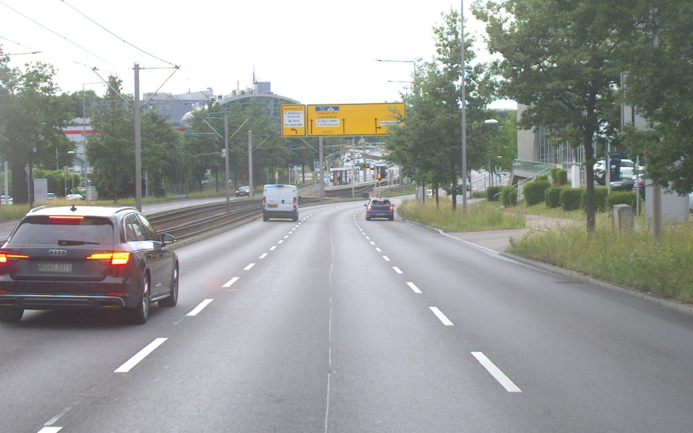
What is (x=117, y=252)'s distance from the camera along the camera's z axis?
1514 centimetres

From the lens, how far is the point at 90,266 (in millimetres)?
15146

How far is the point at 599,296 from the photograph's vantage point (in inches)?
876

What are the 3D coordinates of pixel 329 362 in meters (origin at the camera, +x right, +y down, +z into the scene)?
(-0.16, 1.37, 13.06)

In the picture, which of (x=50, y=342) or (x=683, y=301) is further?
(x=683, y=301)

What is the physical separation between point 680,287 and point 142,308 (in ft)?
28.4

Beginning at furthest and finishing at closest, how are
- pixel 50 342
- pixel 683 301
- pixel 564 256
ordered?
pixel 564 256
pixel 683 301
pixel 50 342

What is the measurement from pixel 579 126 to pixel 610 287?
12.9 m

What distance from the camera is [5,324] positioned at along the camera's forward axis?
1568cm

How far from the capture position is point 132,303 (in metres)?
15.2

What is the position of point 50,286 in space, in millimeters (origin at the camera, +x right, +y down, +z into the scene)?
(-3216, 750, 14976)

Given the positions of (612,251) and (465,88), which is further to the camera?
(465,88)

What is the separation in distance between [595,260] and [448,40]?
4357cm

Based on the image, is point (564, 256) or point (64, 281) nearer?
point (64, 281)

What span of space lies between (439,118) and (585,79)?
38028 millimetres

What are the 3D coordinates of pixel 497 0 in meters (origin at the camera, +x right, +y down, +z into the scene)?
(3.68, -5.23, 33.63)

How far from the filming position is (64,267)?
15.0 meters

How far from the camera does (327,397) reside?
10725 millimetres

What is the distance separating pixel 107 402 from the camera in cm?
1040

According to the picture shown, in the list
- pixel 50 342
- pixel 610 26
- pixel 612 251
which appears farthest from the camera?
pixel 612 251

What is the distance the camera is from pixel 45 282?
15.0m

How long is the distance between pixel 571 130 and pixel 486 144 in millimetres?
35655

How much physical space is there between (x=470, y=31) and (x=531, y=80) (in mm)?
39191
